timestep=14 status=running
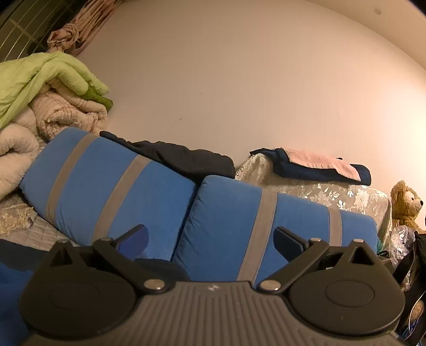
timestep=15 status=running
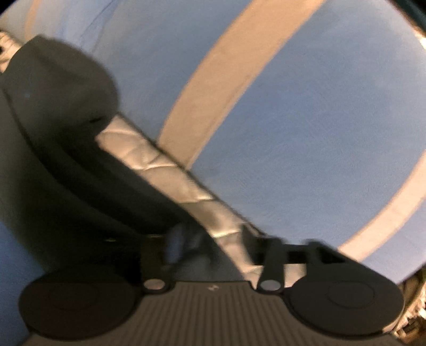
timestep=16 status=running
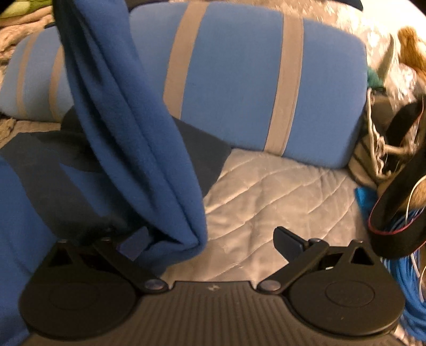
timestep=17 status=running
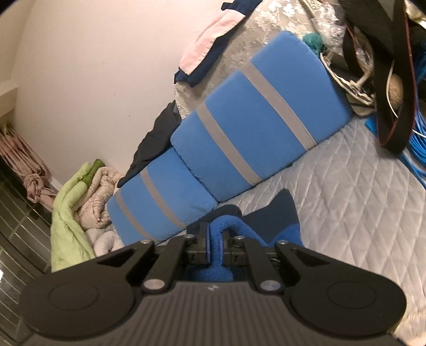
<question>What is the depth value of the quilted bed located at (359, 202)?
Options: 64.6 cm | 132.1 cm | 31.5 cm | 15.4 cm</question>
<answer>31.5 cm</answer>
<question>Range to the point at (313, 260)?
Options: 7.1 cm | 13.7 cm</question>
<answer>7.1 cm</answer>
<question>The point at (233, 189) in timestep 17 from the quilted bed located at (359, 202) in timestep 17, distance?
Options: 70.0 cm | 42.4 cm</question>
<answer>42.4 cm</answer>
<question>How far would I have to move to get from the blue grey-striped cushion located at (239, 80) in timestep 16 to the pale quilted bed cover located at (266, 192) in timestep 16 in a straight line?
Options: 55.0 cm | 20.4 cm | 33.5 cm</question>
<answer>20.4 cm</answer>
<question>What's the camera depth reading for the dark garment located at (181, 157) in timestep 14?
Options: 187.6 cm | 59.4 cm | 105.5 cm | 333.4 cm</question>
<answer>59.4 cm</answer>
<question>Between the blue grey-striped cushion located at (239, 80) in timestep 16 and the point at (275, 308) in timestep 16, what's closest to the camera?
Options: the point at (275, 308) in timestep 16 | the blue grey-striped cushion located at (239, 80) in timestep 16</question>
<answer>the point at (275, 308) in timestep 16</answer>
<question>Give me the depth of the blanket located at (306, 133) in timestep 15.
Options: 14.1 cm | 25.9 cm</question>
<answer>14.1 cm</answer>
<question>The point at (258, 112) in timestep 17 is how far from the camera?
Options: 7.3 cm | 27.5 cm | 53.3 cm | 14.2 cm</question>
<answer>53.3 cm</answer>
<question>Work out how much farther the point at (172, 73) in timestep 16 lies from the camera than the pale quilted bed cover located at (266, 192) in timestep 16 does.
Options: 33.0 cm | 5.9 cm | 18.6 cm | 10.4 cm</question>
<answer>5.9 cm</answer>
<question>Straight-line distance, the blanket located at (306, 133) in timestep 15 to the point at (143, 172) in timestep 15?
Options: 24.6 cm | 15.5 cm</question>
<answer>15.5 cm</answer>
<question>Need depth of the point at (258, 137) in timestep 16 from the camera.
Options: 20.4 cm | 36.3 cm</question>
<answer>36.3 cm</answer>
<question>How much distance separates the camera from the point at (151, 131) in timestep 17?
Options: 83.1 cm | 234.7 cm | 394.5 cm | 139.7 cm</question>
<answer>83.1 cm</answer>
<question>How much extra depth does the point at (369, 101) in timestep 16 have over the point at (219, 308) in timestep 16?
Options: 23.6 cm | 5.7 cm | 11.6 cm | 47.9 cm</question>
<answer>23.6 cm</answer>
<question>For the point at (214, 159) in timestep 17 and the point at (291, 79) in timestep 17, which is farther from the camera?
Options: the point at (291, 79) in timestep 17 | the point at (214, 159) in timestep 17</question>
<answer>the point at (214, 159) in timestep 17</answer>
